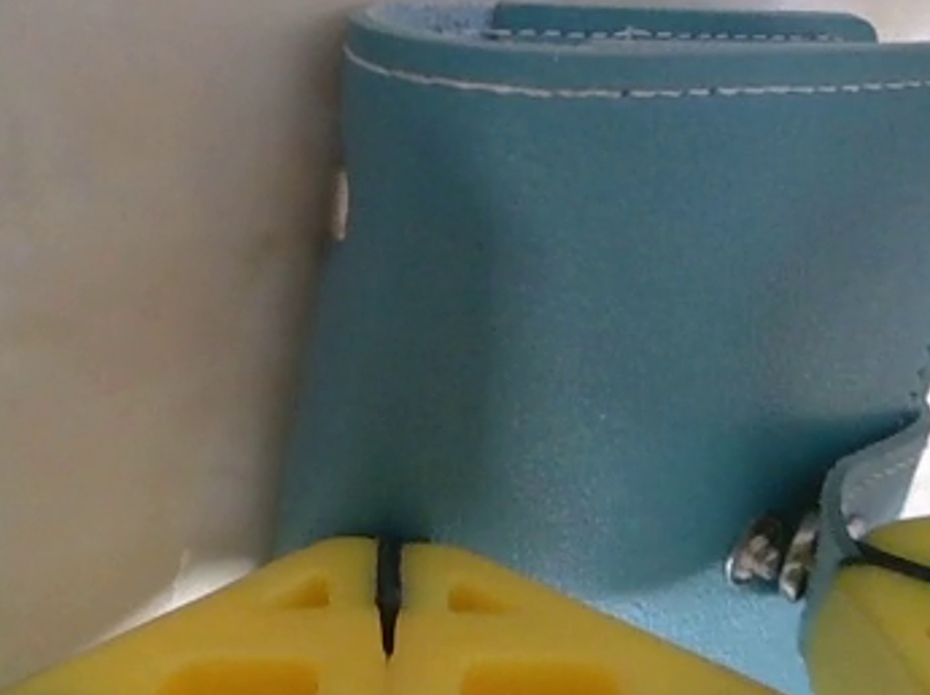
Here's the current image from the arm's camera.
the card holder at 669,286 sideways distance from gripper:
2.4 centimeters to the right
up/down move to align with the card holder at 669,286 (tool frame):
2.7 centimeters up
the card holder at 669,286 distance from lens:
9.0 centimeters
